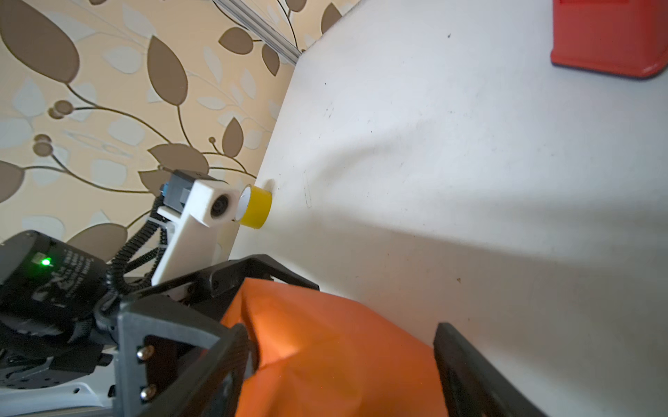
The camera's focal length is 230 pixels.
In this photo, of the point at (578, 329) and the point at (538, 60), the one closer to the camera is the point at (578, 329).
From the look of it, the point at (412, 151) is 0.261 meters from the camera.
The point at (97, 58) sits 0.521 meters from the camera.
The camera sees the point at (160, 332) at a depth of 0.134 meters.
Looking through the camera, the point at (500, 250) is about 0.167 meters away.
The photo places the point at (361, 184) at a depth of 0.310 meters.
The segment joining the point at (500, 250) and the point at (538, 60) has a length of 0.150 meters.
